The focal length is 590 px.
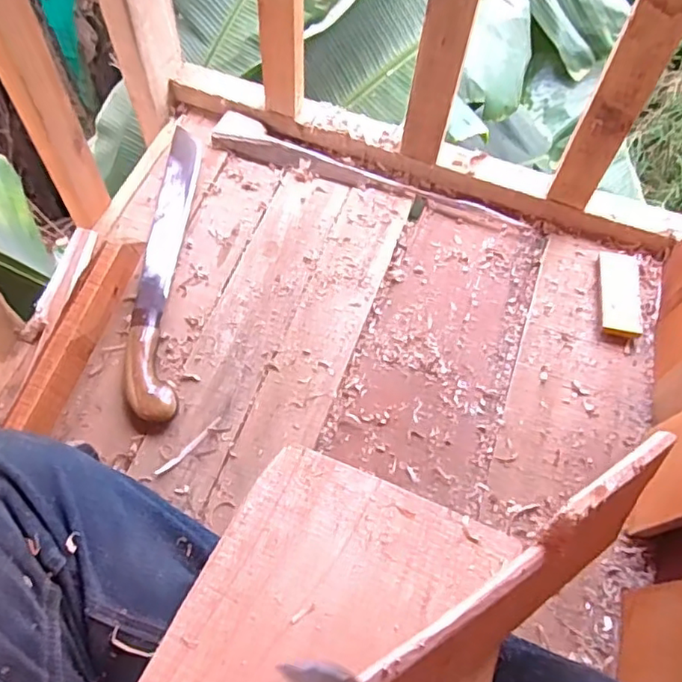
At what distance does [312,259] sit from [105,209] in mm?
283

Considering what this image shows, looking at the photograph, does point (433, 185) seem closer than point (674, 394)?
No

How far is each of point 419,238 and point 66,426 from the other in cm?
48.0

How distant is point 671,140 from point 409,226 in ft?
6.603

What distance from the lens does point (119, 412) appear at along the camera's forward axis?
0.655m

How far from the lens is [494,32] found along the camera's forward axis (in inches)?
53.13

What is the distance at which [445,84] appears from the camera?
68.8 cm

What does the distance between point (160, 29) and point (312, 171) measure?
267mm

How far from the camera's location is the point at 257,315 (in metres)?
0.713

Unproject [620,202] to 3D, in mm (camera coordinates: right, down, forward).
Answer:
(363, -180, 767)

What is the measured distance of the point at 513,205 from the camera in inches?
30.81

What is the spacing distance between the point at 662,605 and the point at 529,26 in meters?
1.330

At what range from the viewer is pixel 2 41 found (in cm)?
55.8

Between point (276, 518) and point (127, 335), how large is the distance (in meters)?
0.355

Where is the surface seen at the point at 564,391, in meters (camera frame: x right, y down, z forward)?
(0.256, 0.058, 0.677)

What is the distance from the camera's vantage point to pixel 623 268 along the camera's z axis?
2.438 ft

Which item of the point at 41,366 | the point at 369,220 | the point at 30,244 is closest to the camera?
the point at 41,366

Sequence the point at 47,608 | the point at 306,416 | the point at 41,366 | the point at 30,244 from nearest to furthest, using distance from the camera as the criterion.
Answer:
the point at 47,608
the point at 41,366
the point at 306,416
the point at 30,244

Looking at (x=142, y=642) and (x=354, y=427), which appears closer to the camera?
(x=142, y=642)

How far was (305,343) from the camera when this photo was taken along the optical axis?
27.51 inches

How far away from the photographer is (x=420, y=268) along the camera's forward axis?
755 millimetres

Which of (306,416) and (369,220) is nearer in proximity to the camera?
(306,416)

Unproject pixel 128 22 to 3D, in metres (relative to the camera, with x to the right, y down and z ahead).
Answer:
(-0.259, -0.389, 0.719)
